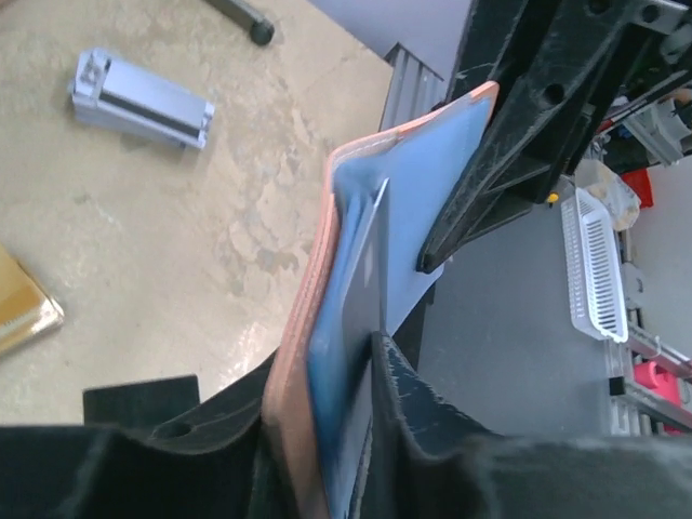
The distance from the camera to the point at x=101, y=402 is 35.6 centimeters.
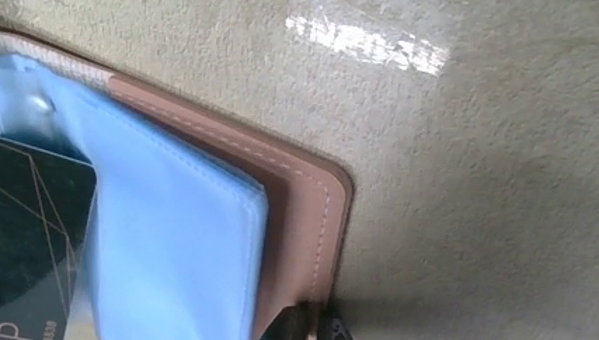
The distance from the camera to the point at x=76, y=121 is 14.8 centimeters.
